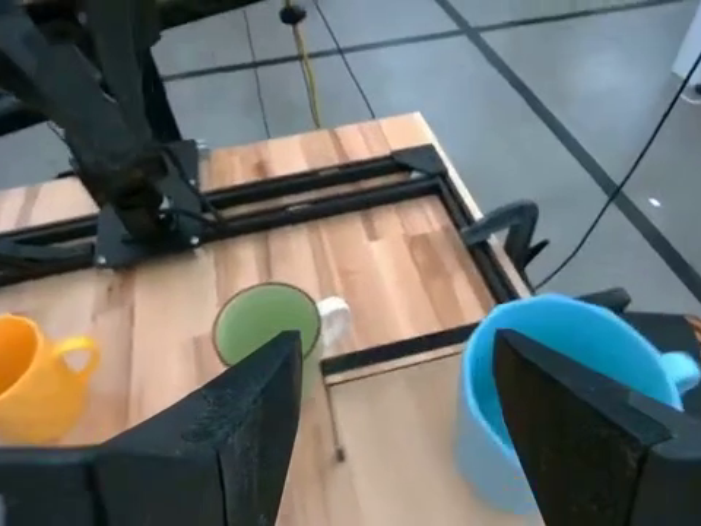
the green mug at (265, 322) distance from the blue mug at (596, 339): 27.3 cm
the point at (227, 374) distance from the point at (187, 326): 46.4 cm
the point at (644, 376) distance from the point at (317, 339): 23.5 cm
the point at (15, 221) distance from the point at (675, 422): 75.2 cm
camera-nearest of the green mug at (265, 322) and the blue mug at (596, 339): the blue mug
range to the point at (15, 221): 63.0 cm
